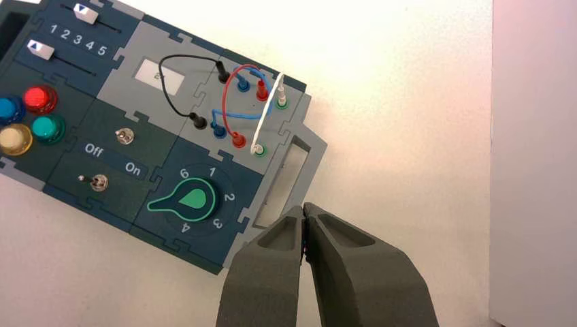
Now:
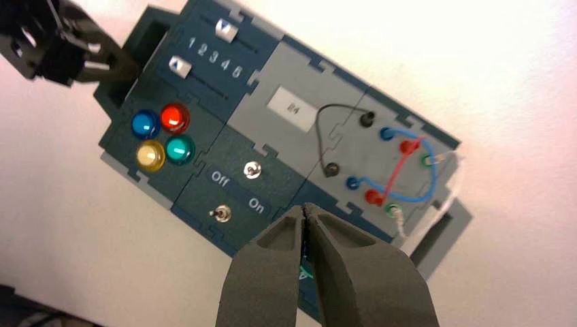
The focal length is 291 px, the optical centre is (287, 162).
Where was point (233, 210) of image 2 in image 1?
[109, 177]
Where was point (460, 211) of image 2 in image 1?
[316, 141]
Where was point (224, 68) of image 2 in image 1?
[89, 48]
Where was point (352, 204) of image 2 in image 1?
[223, 151]
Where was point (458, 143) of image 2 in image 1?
[306, 85]
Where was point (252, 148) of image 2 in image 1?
[123, 117]
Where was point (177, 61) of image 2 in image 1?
[36, 43]
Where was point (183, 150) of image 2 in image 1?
[52, 129]
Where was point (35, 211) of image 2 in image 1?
out of view
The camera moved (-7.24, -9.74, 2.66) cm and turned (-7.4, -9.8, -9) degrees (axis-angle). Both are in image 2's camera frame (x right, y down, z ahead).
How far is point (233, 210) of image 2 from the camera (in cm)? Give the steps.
In image 1: (109, 177)
Lens distortion: small
Without the rotation = (109, 177) rotated by (7.4, 9.8, 9) degrees = (173, 117)
Shift in y = 117 - 210 = -93 px
Pixels from centre = 117 - 162 = -45 px
Depth = (focal length * move down - pixels from centre * move ahead) / shift = (291 * (-9.74) - (-45) * 2.66) / (-93) = (-2834.34 - (-119.7)) / (-93) = -2714.64 / (-93) = 29.2 cm
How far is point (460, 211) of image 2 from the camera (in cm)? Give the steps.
In image 1: (316, 141)
Lens distortion: small
Without the rotation = (316, 141) rotated by (7.4, 9.8, 9) degrees = (375, 110)
Shift in y = 110 - 211 = -101 px
Pixels from centre = 110 - 162 = -52 px
Depth = (focal length * move down - pixels from centre * move ahead) / shift = (291 * (-9.74) - (-52) * 2.66) / (-101) = (-2834.34 - (-138.32)) / (-101) = -2696.02 / (-101) = 26.7 cm
